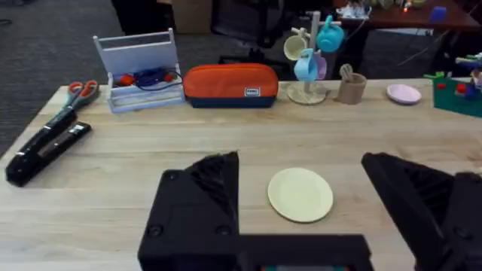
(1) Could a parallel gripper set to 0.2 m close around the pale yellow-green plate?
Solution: Yes.
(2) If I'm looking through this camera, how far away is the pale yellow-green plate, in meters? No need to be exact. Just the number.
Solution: 0.50
